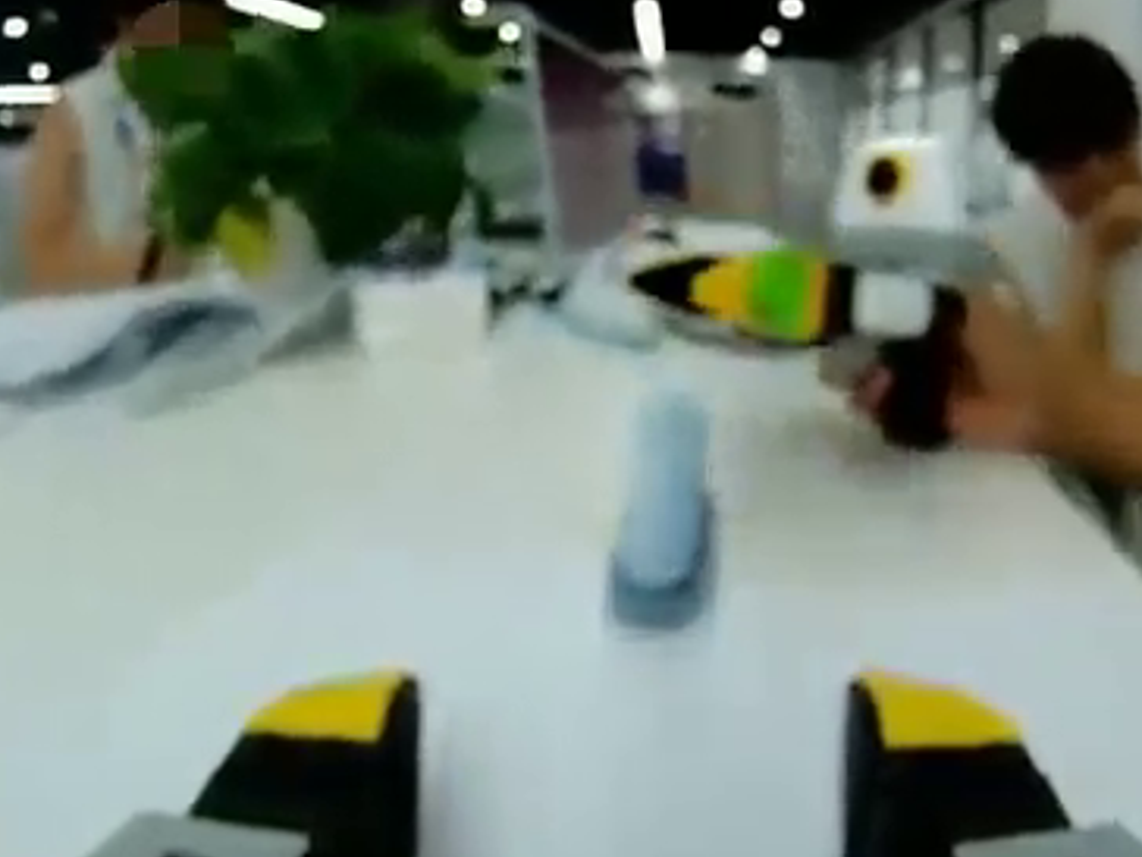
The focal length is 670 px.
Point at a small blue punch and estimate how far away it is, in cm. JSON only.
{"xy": [660, 510], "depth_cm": 17.3}
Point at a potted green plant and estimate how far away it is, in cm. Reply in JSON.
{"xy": [327, 133], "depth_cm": 37.7}
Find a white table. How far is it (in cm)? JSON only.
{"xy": [127, 638], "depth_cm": 14.6}
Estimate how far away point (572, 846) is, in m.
0.112
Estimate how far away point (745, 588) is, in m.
0.204
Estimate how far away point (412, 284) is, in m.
0.458
